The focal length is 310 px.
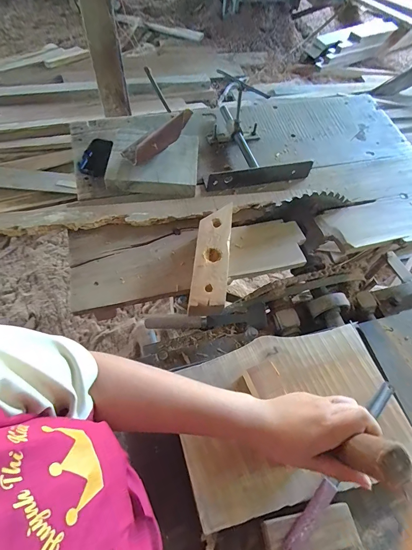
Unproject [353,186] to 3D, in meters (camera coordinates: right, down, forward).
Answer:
(0.360, -0.216, 0.762)

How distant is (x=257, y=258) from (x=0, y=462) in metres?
0.522

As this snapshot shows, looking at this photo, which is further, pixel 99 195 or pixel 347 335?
pixel 99 195

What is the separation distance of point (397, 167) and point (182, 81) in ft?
5.887

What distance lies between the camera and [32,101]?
85.74 inches

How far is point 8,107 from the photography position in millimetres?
2208

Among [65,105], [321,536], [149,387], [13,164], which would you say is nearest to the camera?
[149,387]

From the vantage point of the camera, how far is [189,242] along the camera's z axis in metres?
0.633

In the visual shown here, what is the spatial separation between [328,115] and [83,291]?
0.833 metres

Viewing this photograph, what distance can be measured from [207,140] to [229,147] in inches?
2.44

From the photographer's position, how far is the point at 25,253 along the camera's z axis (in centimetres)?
162.6

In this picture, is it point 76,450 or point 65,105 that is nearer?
point 76,450

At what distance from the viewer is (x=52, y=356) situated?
0.306 m

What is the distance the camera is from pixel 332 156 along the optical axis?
32.16 inches

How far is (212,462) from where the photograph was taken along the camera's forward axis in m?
0.474

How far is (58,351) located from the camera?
1.014 ft

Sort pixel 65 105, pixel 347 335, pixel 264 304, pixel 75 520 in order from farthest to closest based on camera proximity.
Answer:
pixel 65 105 > pixel 264 304 > pixel 347 335 > pixel 75 520

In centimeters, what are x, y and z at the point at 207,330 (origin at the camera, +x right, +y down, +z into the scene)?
(0.2, 12.4, 69.1)

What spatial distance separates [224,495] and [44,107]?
101.32 inches

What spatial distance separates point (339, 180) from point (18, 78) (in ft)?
8.300

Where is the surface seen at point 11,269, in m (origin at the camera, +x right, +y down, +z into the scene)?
(-0.995, -0.029, 1.594)

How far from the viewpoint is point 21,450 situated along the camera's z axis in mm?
194

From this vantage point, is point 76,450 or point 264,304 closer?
point 76,450
